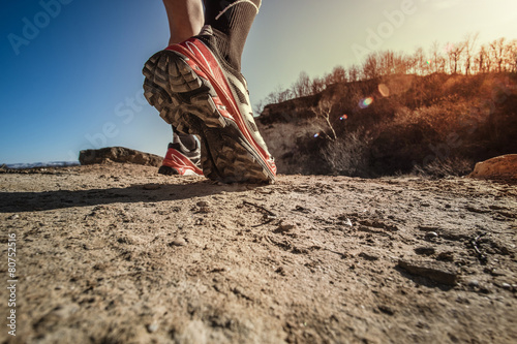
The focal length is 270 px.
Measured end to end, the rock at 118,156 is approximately 0.6 m.
